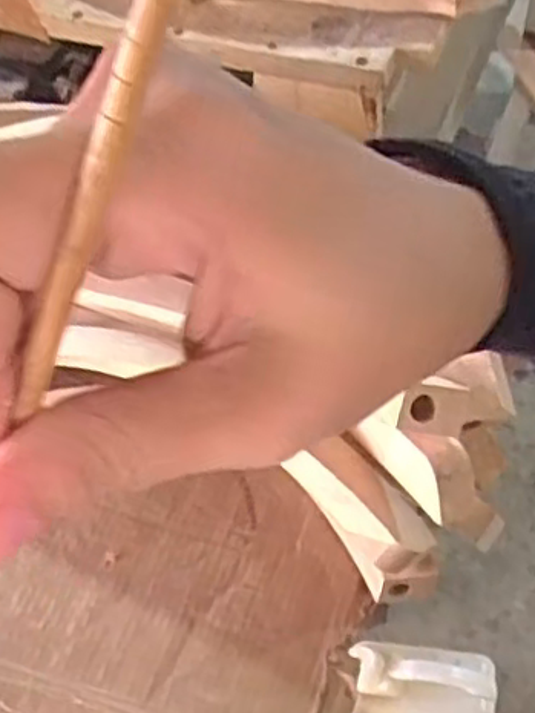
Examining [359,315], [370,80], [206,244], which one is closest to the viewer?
[206,244]

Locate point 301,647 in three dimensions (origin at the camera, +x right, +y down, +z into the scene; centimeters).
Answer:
(2.6, 22.2, 66.1)

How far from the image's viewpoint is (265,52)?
2.717ft

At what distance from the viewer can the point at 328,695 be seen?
0.632 metres

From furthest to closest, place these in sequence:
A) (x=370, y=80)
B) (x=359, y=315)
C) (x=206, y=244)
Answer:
(x=370, y=80) → (x=359, y=315) → (x=206, y=244)

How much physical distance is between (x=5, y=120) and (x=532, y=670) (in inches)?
43.54

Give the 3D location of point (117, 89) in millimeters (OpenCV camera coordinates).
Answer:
(-20, -34, 125)

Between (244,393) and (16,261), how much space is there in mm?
48

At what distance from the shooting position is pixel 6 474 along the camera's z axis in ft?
0.471

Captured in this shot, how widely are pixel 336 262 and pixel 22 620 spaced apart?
0.605 metres

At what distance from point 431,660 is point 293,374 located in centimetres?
106.3

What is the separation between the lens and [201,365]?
0.541 ft

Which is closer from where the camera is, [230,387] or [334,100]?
[230,387]

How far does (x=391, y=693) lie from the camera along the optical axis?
1.107 m

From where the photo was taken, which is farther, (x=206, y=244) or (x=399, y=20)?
(x=399, y=20)

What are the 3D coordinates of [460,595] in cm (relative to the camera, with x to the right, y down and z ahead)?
(32.1, 39.6, 143.7)

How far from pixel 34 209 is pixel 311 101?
746 mm

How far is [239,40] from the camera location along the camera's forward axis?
85.8 cm

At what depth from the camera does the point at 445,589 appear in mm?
1436

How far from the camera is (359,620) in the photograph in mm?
670

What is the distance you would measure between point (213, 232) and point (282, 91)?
0.731 m

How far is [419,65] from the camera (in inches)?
32.36
